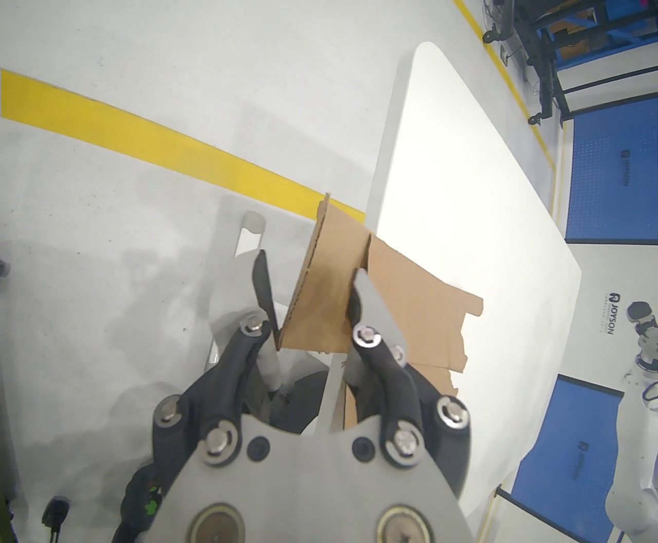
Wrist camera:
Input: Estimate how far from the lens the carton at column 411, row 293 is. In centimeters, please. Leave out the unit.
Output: 17.9
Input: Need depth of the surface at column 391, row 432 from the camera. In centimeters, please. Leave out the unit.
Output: 5.9
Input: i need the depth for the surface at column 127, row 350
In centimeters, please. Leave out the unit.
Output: 58.8
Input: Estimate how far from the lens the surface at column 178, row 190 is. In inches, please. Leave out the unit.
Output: 24.5
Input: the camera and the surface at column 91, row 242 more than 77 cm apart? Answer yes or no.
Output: No
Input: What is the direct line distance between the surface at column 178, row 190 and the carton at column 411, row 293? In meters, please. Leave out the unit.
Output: 0.655
